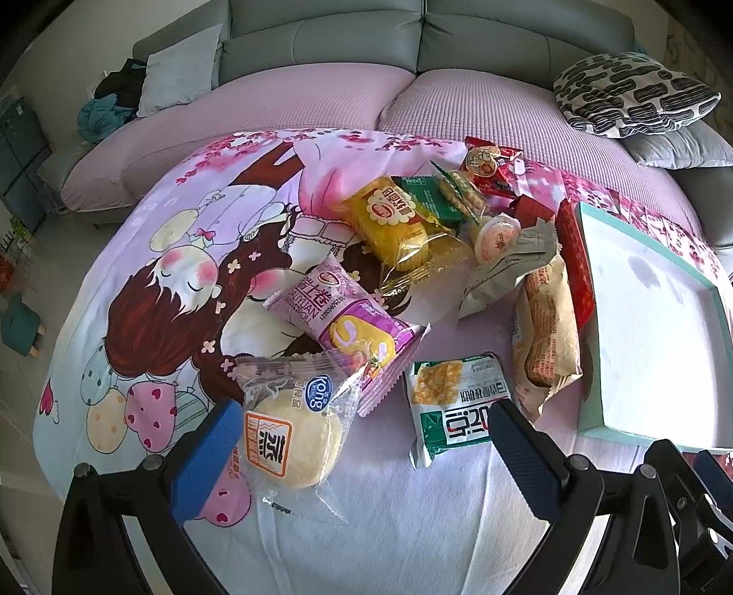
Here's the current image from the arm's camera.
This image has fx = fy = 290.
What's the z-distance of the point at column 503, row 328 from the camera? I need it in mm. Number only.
196

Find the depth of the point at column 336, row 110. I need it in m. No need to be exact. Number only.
0.47

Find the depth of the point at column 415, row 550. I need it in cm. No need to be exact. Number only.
12

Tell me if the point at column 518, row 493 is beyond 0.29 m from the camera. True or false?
false

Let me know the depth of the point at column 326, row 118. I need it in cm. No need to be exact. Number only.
45

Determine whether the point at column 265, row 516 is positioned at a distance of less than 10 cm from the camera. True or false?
false

